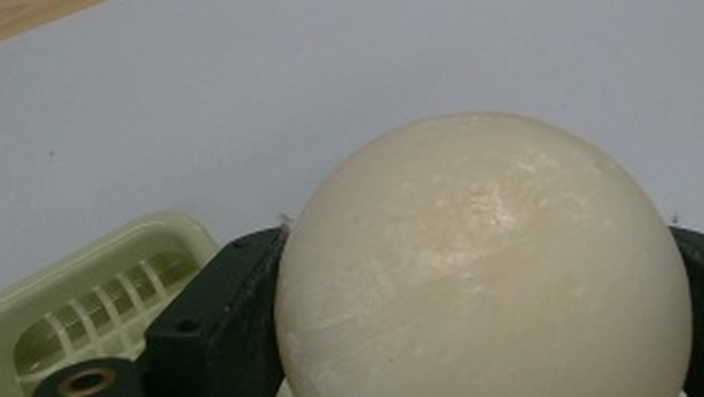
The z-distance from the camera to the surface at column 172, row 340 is 6.8 cm.
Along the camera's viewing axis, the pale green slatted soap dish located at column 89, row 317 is 20.0 cm out.
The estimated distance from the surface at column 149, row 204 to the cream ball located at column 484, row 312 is 20.5 cm.
